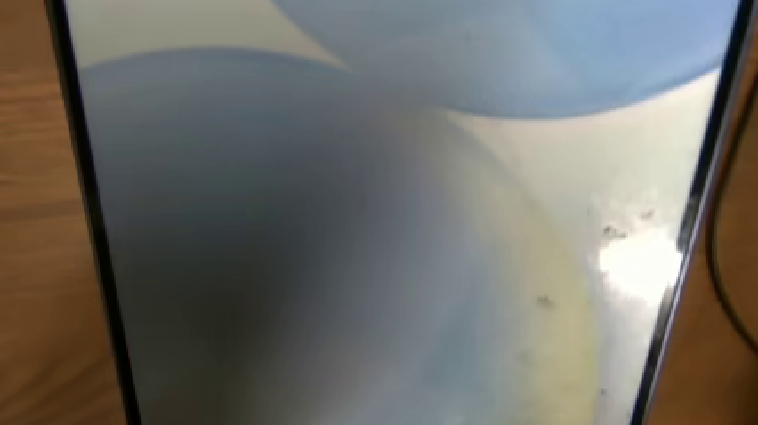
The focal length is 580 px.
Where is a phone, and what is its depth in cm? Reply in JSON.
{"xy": [397, 139], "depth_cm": 6.6}
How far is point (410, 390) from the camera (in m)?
0.082
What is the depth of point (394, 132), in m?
0.066
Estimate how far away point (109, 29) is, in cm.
6.1
